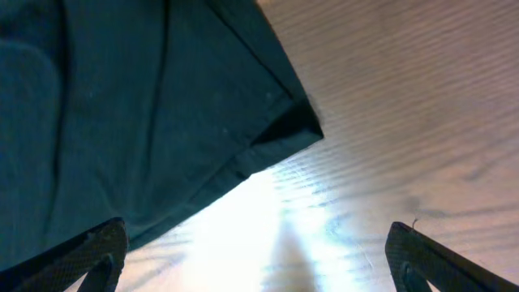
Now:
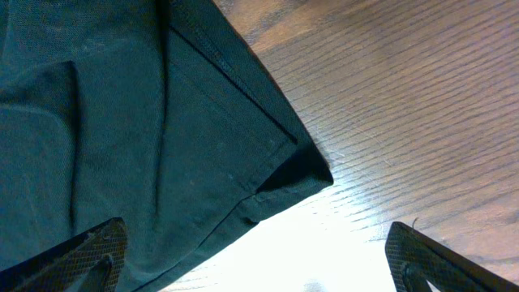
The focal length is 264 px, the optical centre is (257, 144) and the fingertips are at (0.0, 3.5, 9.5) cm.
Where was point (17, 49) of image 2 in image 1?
out of view
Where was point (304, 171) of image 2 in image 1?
[297, 125]
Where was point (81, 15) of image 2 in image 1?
out of view
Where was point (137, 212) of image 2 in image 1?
[128, 162]
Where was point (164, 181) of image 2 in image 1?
[157, 132]
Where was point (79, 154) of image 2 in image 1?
[67, 100]
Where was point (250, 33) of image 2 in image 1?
out of view
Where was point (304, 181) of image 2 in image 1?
[298, 133]
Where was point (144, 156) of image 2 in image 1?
[139, 105]
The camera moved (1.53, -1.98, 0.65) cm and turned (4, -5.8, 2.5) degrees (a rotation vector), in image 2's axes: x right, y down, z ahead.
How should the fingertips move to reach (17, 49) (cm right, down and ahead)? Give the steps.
Match in image 1: out of view, so can't triangulate
Depth by eye: about 15.8 cm
Right of the camera = (x - centre x) * depth / focal length = (17 - 257) * 15.8 / 264 = -14.4 cm
Down from the camera = (y - centre y) * depth / focal length = (49 - 144) * 15.8 / 264 = -5.7 cm
From the fingertips = (right, down, depth) - fingertips = (-14.4, -5.7, 15.8) - (0.0, 3.5, 9.5) = (-14.4, -9.2, 6.3) cm
If I closed now, would that point be between the fingertips? no
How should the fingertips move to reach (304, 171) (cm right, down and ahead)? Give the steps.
Match in image 1: (297, 125)
Lens distortion: small
Corrected for the turn = (297, 125) rotated by (-4, 5.8, -2.5) degrees = (324, 141)
Disparity in y = 141 - 171 = -30 px
Pixels from centre = 141 - 144 = -3 px
Depth = (focal length * move down - pixels from centre * move ahead) / disparity = (264 * (-1.98) - (-3) * 0.65) / (-30) = (-522.72 - (-1.95)) / (-30) = -520.77 / (-30) = 17.4 cm
Right of the camera = (x - centre x) * depth / focal length = (304 - 257) * 17.4 / 264 = 3.1 cm
Down from the camera = (y - centre y) * depth / focal length = (171 - 144) * 17.4 / 264 = 1.8 cm
From the fingertips = (right, down, depth) - fingertips = (3.1, 1.8, 17.4) - (0.0, 3.5, 9.5) = (3.1, -1.7, 7.9) cm
If I closed now, would that point be between the fingertips? no
